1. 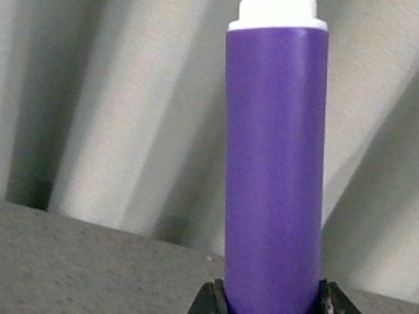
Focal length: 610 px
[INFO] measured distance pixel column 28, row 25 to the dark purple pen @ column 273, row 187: 32.3 centimeters
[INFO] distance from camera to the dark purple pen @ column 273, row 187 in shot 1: 8.6 centimeters
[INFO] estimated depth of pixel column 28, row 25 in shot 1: 37.4 centimeters
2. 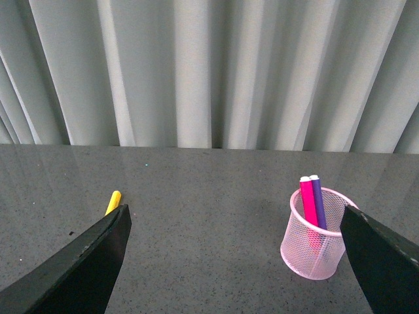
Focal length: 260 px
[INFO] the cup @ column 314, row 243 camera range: 32.2 centimeters
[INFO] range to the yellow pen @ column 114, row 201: 45.9 centimeters
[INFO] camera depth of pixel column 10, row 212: 44.5 centimeters
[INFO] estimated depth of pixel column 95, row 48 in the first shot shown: 40.7 centimeters
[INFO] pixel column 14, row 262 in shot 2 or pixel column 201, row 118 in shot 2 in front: Pixel column 14, row 262 in shot 2
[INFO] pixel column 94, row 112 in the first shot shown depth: 41.8 centimeters
